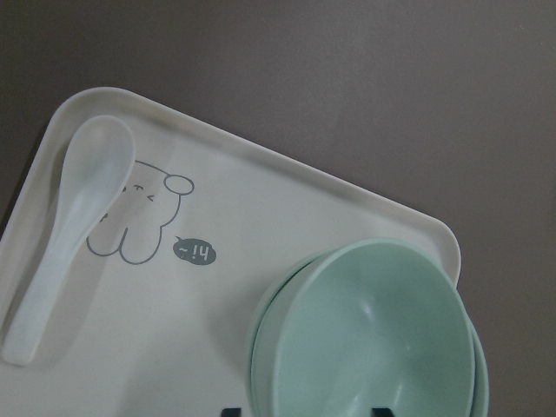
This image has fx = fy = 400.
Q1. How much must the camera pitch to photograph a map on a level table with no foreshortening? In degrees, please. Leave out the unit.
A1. 20

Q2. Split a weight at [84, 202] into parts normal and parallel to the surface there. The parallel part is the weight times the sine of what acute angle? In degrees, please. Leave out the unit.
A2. 3

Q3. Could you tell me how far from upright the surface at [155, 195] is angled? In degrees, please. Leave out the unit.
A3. 90

